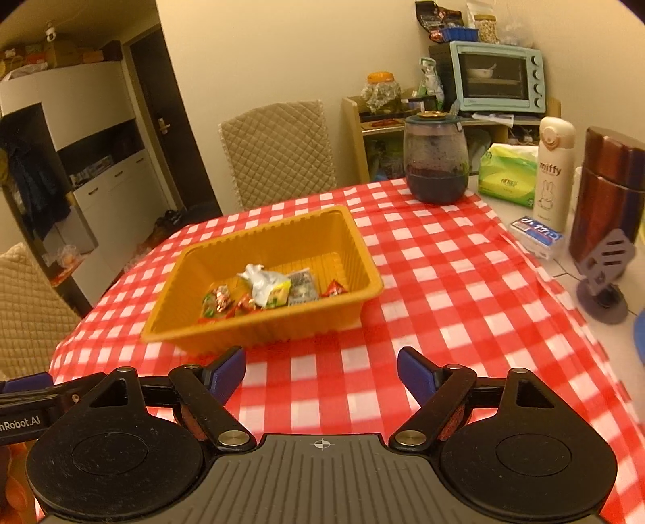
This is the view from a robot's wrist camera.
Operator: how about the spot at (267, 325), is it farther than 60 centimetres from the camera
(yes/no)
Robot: no
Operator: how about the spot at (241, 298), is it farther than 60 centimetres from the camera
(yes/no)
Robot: no
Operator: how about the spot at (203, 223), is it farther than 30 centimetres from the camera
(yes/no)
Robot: yes
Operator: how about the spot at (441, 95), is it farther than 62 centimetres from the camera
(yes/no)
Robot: yes
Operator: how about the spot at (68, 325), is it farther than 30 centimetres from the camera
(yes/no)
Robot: yes
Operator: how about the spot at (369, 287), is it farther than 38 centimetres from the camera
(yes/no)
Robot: no
